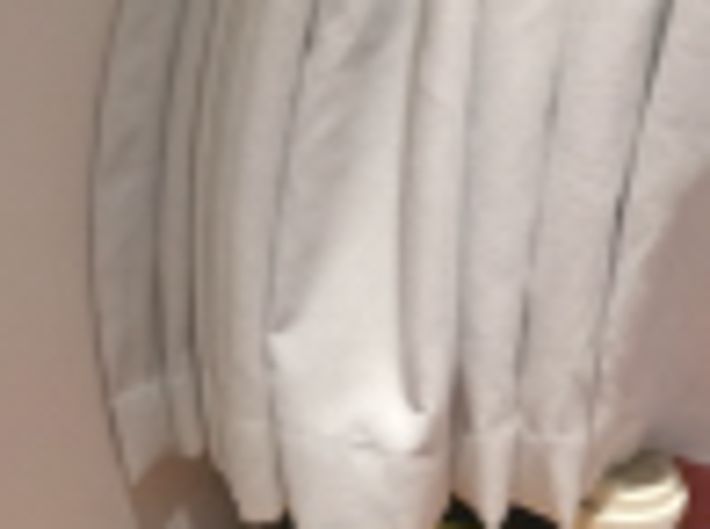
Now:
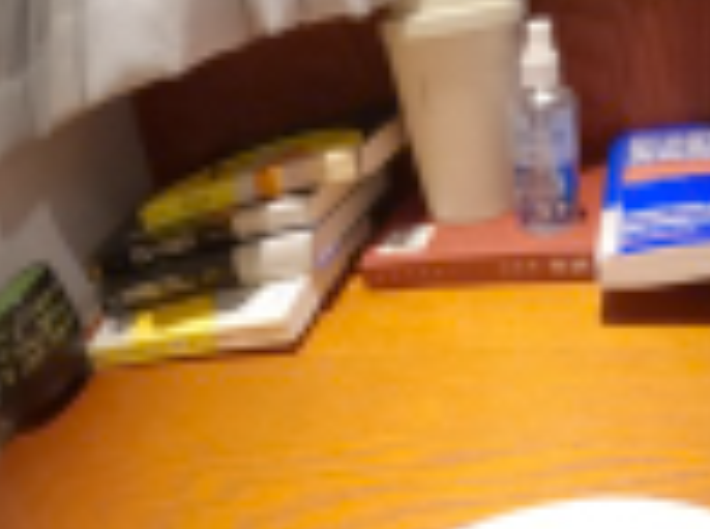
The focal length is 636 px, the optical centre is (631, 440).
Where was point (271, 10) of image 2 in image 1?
[491, 510]
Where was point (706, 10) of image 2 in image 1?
out of view
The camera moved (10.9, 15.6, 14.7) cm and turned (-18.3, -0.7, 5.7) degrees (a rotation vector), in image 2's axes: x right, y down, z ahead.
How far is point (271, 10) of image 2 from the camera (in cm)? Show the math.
Match in image 1: (491, 510)
Lens distortion: too large to triangulate
Estimated depth ≈ 23.5 cm
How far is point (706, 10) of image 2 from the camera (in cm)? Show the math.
Match in image 1: out of view, so can't triangulate
Estimated depth ≈ 40.2 cm
